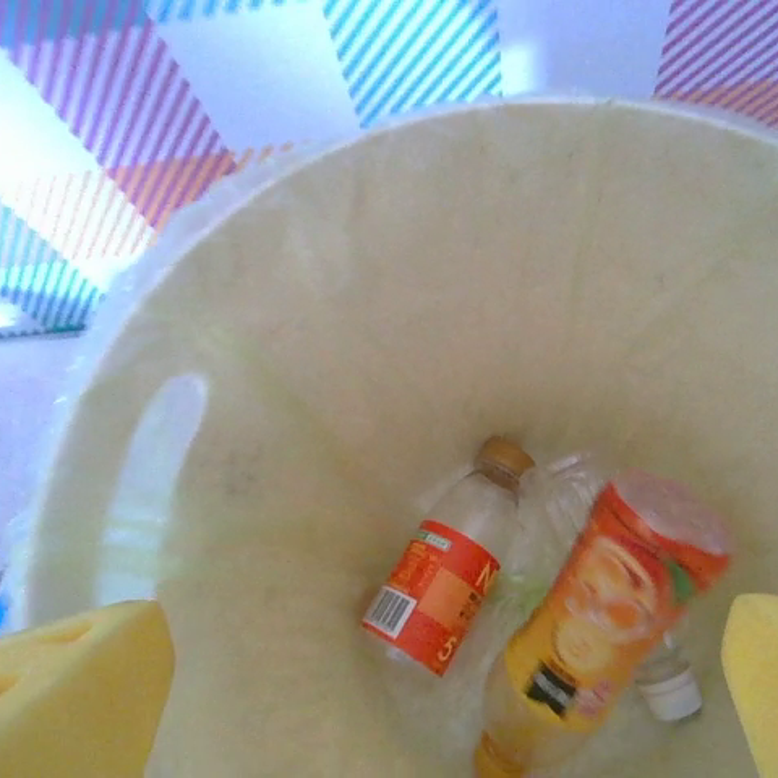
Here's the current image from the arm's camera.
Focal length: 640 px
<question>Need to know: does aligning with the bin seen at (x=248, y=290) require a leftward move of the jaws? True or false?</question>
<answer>True</answer>
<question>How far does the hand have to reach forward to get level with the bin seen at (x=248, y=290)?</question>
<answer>141 millimetres</answer>
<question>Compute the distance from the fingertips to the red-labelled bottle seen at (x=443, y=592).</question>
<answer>286 millimetres</answer>
